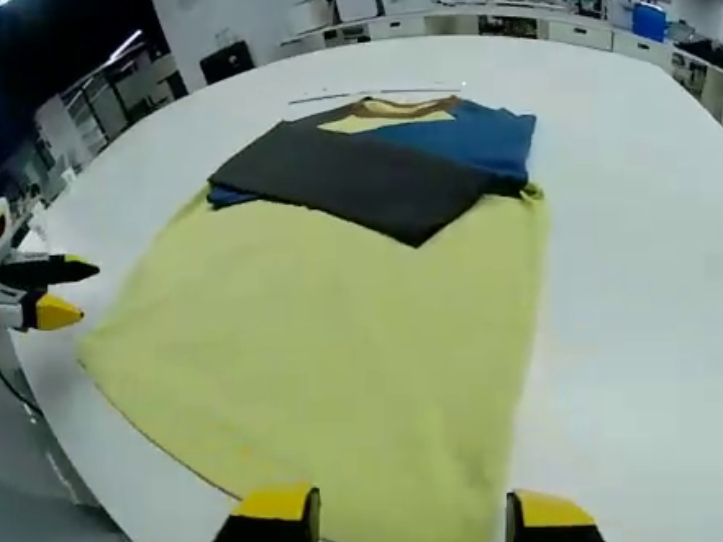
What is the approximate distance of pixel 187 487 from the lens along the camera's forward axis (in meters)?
0.142

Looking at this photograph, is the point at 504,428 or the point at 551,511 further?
the point at 504,428

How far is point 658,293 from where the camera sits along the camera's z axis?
0.149m

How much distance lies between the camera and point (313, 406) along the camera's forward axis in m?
0.157

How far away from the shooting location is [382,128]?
13.75 inches

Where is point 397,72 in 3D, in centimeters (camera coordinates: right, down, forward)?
(5.2, -36.6, 55.5)

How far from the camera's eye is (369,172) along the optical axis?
0.287 meters

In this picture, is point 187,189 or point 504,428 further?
point 187,189

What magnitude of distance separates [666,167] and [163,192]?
2.027 ft

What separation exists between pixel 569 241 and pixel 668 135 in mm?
303

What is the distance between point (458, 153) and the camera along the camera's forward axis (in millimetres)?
277

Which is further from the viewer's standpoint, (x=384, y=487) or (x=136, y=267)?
(x=136, y=267)

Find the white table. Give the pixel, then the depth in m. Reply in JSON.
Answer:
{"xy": [684, 305], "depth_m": 0.138}

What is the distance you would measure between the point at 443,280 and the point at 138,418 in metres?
0.216

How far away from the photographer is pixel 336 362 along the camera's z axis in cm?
17.1

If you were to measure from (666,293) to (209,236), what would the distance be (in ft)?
1.160

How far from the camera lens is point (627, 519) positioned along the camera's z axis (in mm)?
80

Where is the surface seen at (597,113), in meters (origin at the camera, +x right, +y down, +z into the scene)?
(0.280, -0.215, 0.327)
